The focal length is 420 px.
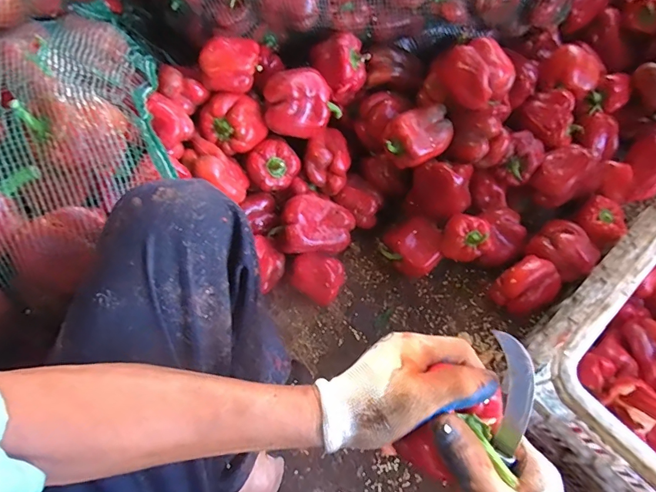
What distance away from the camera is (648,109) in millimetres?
797

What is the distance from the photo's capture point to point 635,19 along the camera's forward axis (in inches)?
32.68

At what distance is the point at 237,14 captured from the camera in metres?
0.73

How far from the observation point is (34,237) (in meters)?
0.44

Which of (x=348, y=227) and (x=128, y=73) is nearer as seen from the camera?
(x=128, y=73)

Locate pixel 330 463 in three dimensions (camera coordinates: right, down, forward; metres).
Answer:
(0.004, 0.340, 0.650)

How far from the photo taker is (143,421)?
28.6 centimetres

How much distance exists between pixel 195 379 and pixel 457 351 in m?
0.21

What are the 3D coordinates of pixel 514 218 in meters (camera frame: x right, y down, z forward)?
(0.319, -0.046, 0.725)

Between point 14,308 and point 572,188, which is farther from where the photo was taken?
point 572,188

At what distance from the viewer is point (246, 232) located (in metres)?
0.37

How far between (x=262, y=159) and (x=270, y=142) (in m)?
0.03

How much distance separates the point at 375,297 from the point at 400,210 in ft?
0.59

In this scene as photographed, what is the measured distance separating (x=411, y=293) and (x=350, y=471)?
31.1 centimetres

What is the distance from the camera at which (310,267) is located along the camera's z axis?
710 mm

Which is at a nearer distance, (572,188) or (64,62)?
(64,62)

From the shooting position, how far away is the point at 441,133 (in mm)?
700

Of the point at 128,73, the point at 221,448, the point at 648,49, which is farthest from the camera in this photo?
the point at 648,49

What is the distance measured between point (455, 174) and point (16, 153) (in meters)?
0.58

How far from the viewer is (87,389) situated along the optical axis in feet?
0.95

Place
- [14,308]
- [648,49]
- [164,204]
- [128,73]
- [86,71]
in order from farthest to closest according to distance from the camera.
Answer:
[648,49], [128,73], [86,71], [14,308], [164,204]

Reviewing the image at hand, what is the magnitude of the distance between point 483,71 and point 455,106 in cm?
9.1

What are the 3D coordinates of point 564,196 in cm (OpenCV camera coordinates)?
(40.0, -8.4, 71.6)
